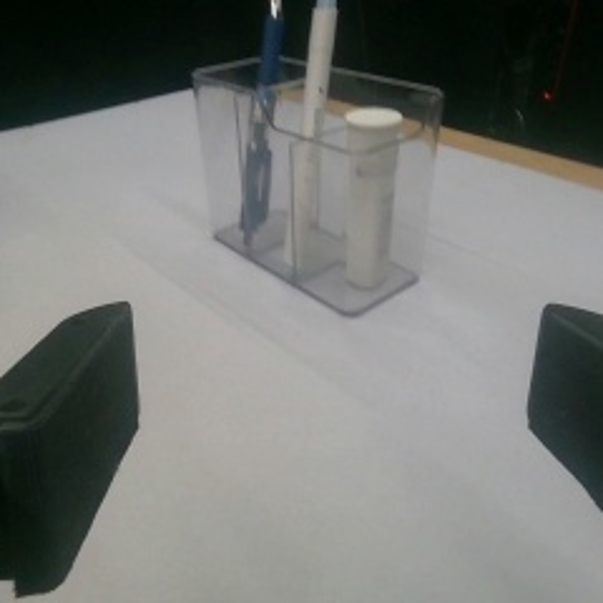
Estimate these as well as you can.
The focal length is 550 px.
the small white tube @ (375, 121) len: 8.7 cm
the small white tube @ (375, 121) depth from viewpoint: 25.1 cm
